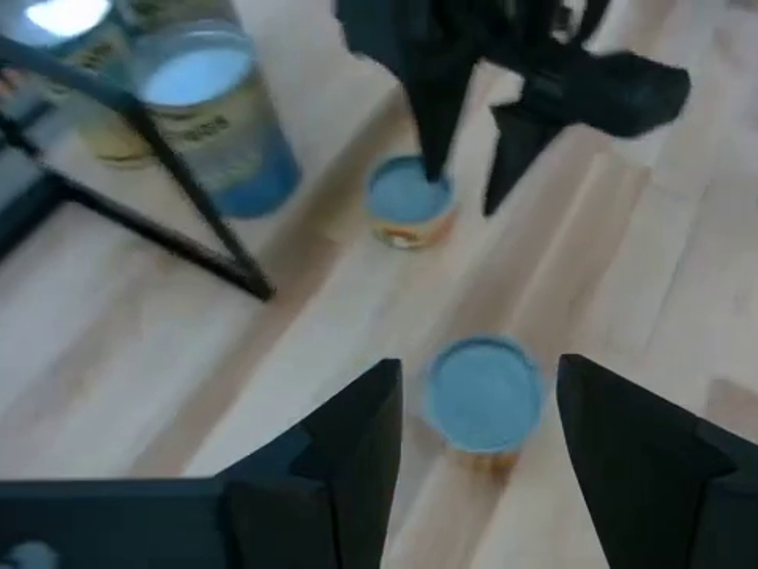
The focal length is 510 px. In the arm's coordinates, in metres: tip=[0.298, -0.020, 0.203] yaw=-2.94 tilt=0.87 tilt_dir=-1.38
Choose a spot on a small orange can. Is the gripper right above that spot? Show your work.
Small orange can: at (406, 201)
Spot straight below the gripper: (446, 507)
Error right in the picture ~ -0.026 m
Error up in the picture ~ 0.200 m
Picture right, in the arm's axes = (cos(yaw), sin(yaw)) = (cos(-2.94), sin(-2.94)) = (-0.980, -0.200)
Picture up, in the arm's axes = (-sin(yaw), cos(yaw)) = (0.200, -0.980)
Move = error right * picture right + error up * picture up = -0.026 * (-0.980, -0.200) + 0.200 * (0.200, -0.980) = (0.065, -0.191) m
Goal = tip + move = (0.298, -0.020) + (0.065, -0.191) = (0.363, -0.211) m
Length of the move = sqrt(0.065**2 + (-0.191)**2) = 0.202 m
Lined up (within 0.02 m)? 0.202 >= 0.02, so no
